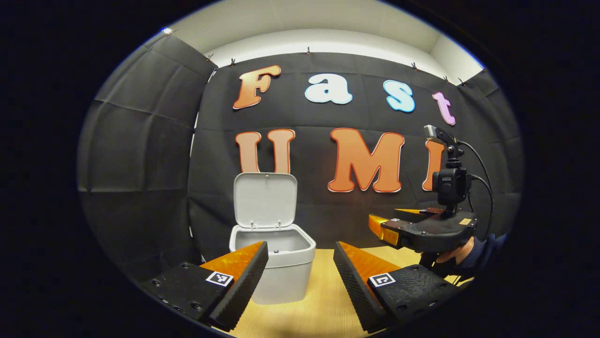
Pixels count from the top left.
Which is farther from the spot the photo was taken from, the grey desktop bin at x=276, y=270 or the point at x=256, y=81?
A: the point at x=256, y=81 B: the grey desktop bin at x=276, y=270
A: the point at x=256, y=81

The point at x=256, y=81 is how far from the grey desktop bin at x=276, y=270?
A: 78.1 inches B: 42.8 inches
B: 42.8 inches

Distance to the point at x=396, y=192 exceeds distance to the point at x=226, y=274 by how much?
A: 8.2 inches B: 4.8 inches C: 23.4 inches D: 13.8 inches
C: 23.4 inches

